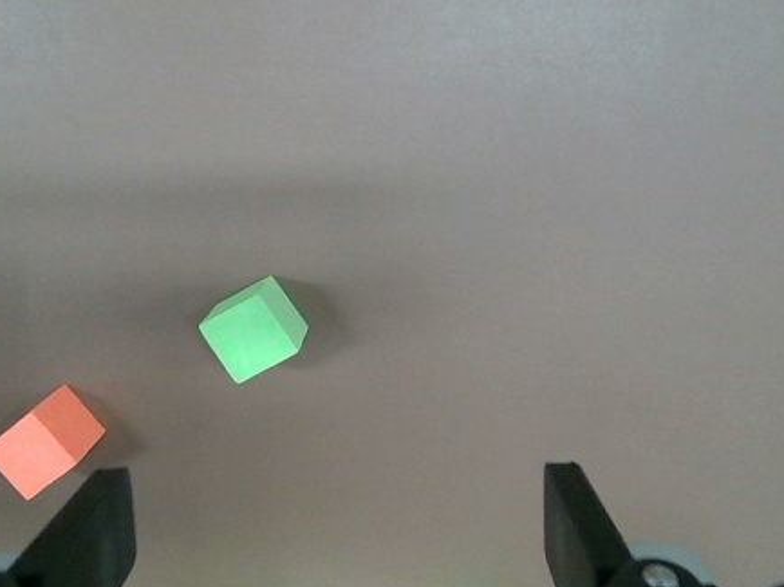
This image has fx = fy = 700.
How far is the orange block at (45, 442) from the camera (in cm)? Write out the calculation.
Physical span: about 6.2 cm
Edge pixels: (23, 415), (70, 471)
Span in the image = sqrt((70 - 23)^2 + (471 - 415)^2) = 73 px
Depth = focal length * physical span / span in the image = 700 * 6.2 / 73 = 59.5 cm
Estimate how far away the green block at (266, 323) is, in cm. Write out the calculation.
Physical span: about 7.9 cm
Edge pixels: (216, 355), (295, 305)
Span in the image = sqrt((295 - 216)^2 + (355 - 305)^2) = 93 px
Depth = focal length * physical span / span in the image = 700 * 7.9 / 93 = 59.5 cm
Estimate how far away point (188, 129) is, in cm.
59.7
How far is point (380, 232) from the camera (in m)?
0.608
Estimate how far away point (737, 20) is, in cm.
56.0
